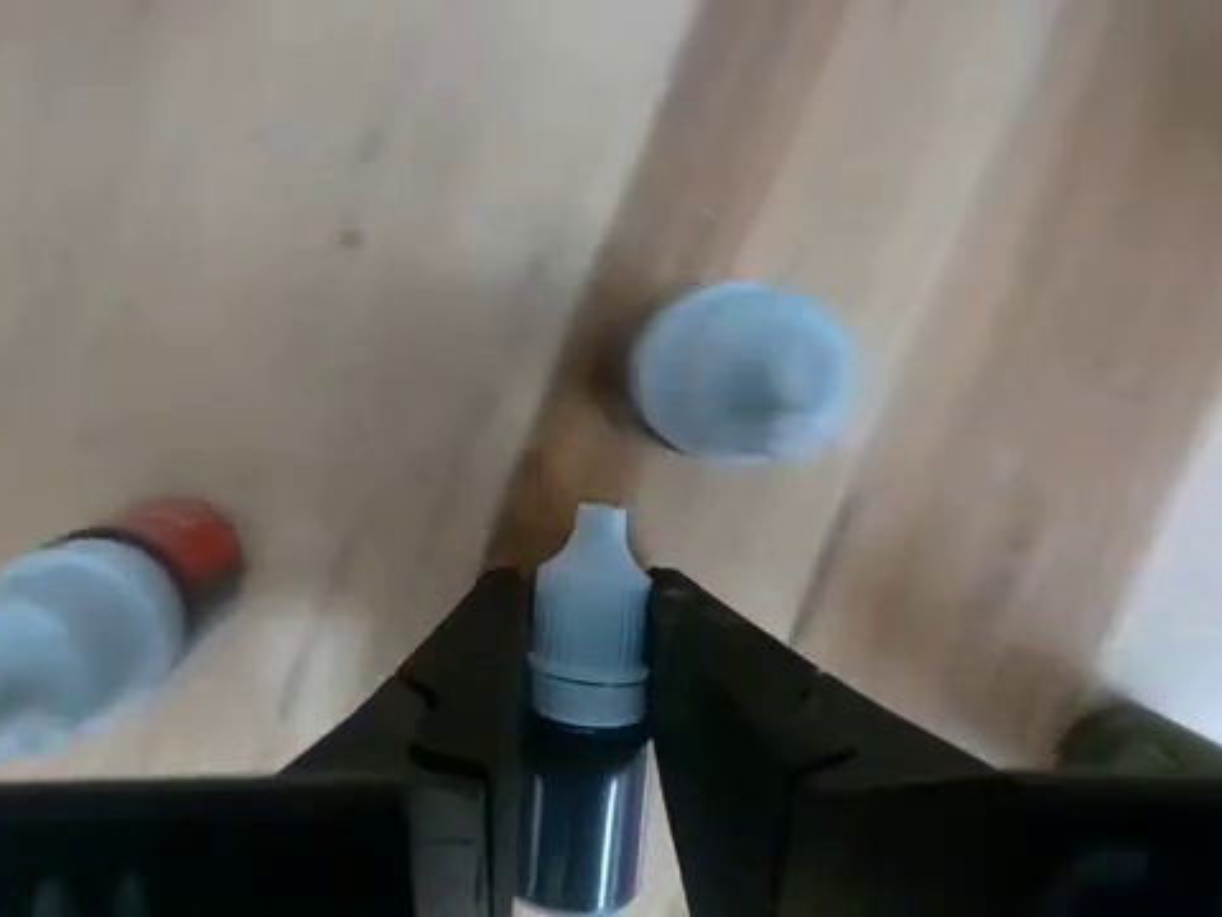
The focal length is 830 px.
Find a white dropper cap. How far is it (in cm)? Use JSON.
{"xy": [589, 673], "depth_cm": 9.5}
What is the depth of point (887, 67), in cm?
10.6
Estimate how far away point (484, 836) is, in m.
0.061
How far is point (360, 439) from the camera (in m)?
0.109
